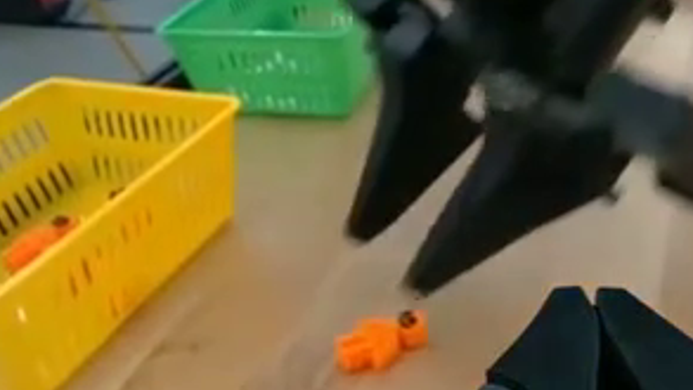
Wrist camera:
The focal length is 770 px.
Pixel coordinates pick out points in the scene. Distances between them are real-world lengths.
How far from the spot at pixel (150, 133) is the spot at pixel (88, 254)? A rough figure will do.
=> 102 mm
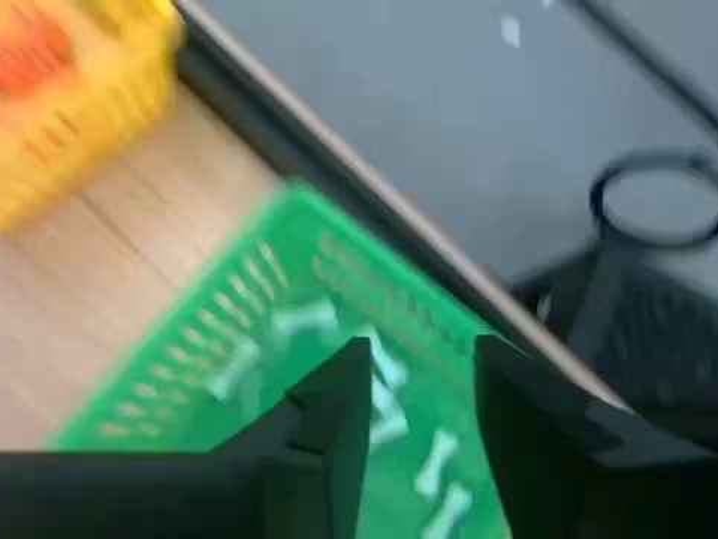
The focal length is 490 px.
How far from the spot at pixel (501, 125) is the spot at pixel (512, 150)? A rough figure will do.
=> 52 mm
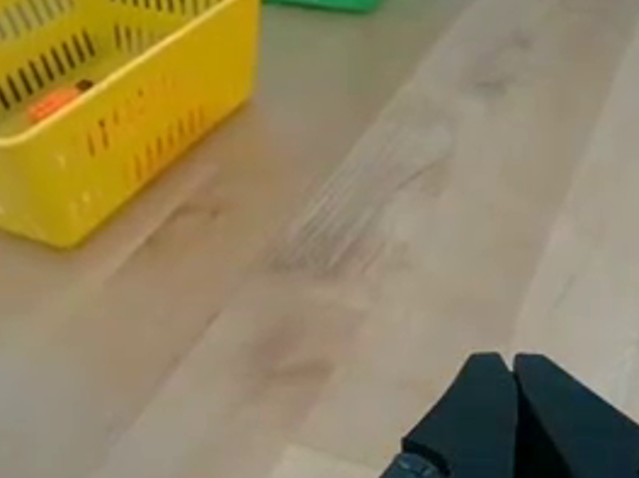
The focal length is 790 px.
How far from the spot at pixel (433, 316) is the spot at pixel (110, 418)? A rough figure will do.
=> 103 mm
